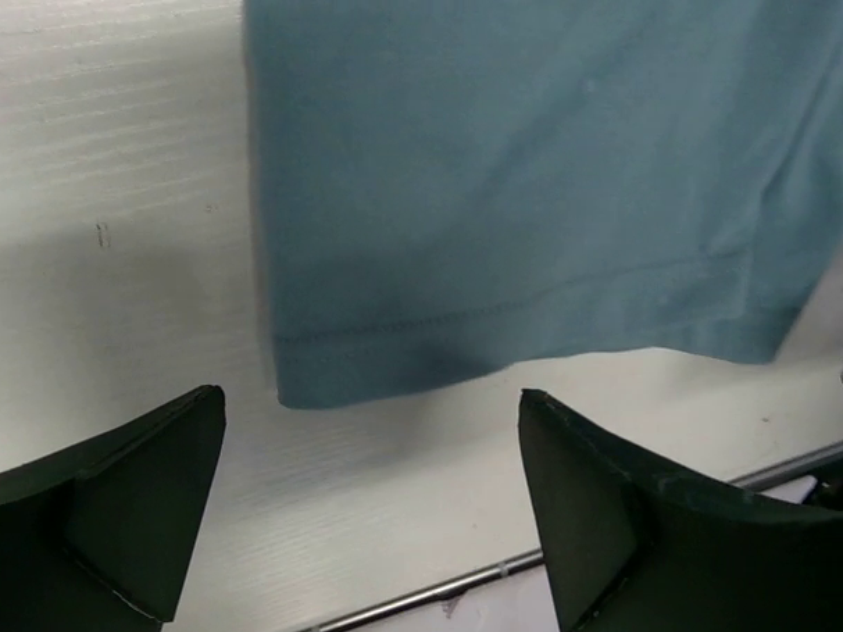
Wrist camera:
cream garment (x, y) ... not in the image
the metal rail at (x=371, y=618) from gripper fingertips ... 15.9 centimetres
